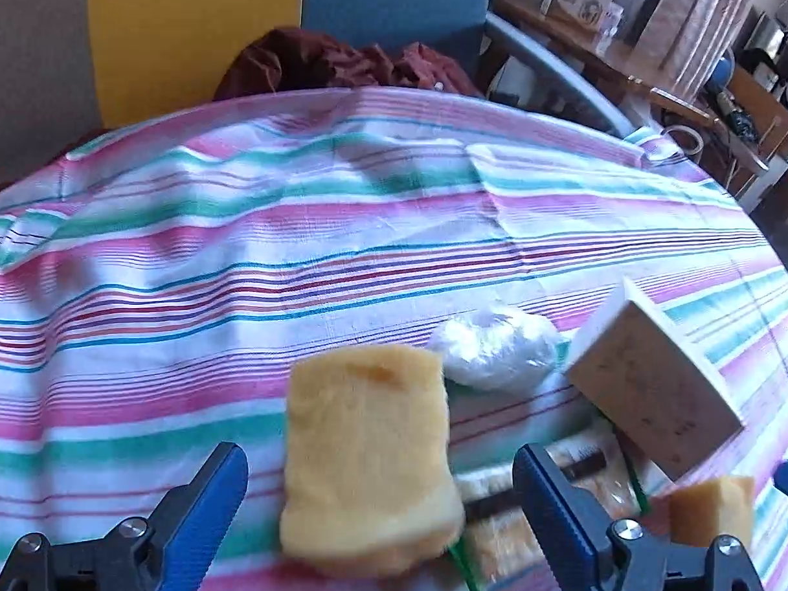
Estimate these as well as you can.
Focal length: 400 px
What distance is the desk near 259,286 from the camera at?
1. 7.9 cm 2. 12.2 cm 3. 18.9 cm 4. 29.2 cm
3
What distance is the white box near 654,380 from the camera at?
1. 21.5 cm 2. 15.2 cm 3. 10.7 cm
2
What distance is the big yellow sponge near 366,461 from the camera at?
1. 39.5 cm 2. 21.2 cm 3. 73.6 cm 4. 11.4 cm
4
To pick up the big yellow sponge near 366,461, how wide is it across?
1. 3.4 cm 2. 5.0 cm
2
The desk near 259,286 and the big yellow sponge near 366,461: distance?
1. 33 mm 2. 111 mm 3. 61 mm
2
